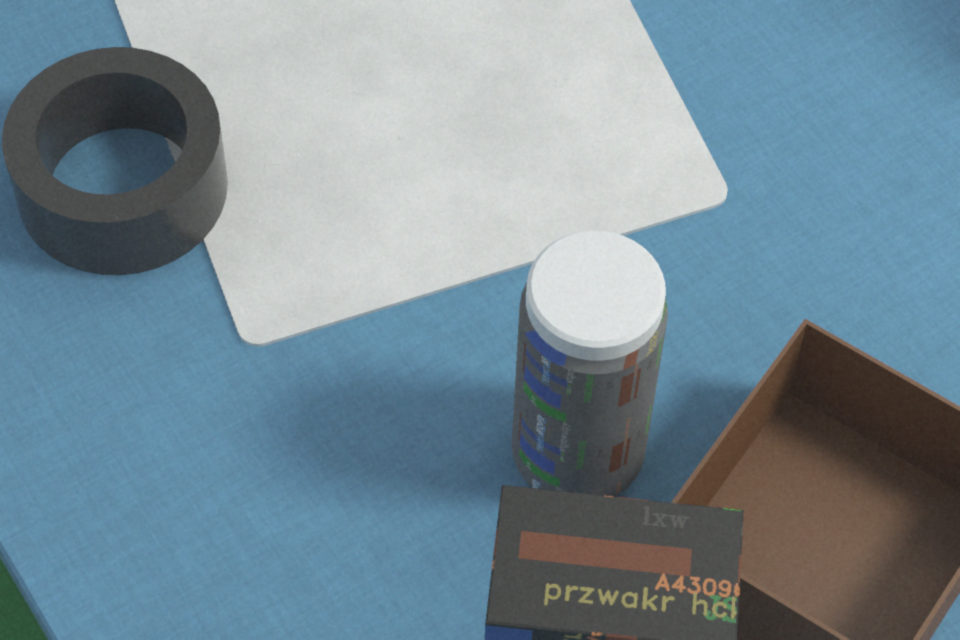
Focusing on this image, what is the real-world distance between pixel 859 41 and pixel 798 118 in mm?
65

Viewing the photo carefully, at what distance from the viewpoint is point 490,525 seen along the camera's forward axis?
1.073 metres

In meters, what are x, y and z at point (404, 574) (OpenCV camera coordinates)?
(-0.036, 0.120, 1.059)

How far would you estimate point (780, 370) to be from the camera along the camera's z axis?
1059 mm

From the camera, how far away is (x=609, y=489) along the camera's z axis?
1065 mm

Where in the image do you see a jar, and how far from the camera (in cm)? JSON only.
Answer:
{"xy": [587, 363], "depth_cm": 96.6}

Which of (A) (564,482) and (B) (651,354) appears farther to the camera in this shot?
(A) (564,482)

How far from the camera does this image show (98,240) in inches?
43.86

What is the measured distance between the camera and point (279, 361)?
1119mm

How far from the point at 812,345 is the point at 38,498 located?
0.377 meters

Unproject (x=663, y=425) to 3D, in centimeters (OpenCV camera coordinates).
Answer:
(9.0, 5.2, 110.3)

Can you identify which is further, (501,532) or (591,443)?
(591,443)

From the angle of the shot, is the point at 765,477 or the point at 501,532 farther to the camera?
the point at 765,477

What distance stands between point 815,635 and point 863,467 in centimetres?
13.1

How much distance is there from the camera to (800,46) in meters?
1.229

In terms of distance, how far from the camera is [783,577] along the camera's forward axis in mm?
1058

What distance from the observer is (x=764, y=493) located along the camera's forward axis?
108.1cm

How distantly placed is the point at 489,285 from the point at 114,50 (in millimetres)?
228
